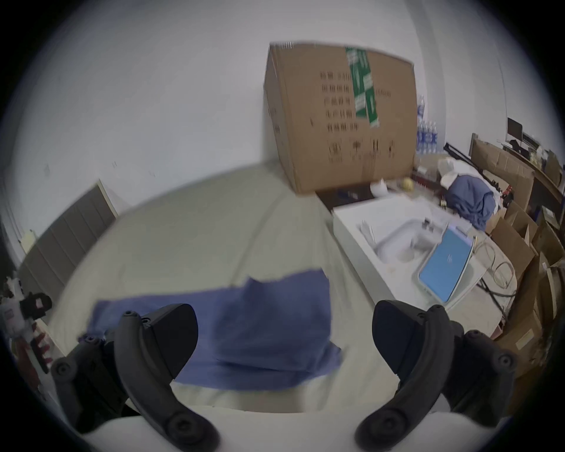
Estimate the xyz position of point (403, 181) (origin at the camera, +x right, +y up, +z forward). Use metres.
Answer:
(0.444, 0.166, 0.498)

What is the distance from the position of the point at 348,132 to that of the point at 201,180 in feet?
3.13

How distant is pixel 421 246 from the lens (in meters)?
0.21

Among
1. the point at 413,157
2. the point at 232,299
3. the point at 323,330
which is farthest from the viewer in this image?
the point at 413,157

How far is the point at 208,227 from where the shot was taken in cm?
50.5

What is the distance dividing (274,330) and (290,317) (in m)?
0.03

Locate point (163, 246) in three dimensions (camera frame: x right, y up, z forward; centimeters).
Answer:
(-39.7, -6.8, 46.5)

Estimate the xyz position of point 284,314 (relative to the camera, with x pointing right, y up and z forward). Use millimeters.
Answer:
(3, -140, 244)

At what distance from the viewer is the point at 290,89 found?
0.37 metres

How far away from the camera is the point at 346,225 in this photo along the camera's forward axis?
0.995 ft

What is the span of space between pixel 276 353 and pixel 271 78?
72.0cm

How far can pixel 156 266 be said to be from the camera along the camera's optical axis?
1.281 feet

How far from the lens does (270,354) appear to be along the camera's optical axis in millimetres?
191

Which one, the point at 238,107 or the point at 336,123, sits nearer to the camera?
the point at 336,123

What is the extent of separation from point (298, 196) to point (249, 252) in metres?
0.28

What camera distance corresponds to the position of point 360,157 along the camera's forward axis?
0.51 m

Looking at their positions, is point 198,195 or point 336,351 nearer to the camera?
point 336,351

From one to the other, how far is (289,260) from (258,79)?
1.05 m

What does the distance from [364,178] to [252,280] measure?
526mm

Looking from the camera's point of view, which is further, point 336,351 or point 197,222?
point 197,222

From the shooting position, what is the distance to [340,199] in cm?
49.7

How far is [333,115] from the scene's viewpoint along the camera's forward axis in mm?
421

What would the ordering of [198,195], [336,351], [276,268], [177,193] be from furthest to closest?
[177,193]
[198,195]
[276,268]
[336,351]
